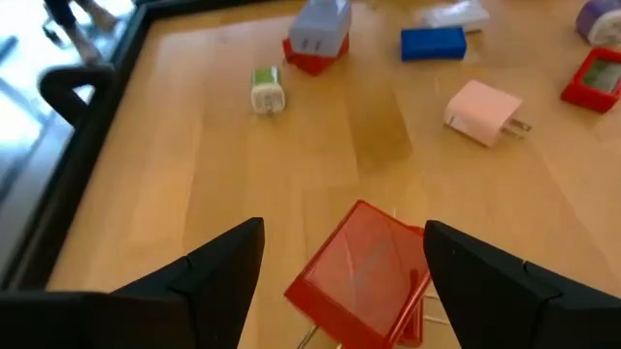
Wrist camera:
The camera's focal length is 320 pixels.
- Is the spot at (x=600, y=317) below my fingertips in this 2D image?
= yes
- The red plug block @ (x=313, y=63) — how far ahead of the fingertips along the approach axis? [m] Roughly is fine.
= 0.24
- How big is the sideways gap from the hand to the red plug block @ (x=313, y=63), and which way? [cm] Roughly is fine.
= left 1
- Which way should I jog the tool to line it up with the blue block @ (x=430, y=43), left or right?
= right
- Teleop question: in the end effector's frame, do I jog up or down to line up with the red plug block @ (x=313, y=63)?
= up
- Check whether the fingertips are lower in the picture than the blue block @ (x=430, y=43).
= yes
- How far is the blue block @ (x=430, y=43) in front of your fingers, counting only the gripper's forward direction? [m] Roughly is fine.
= 0.24
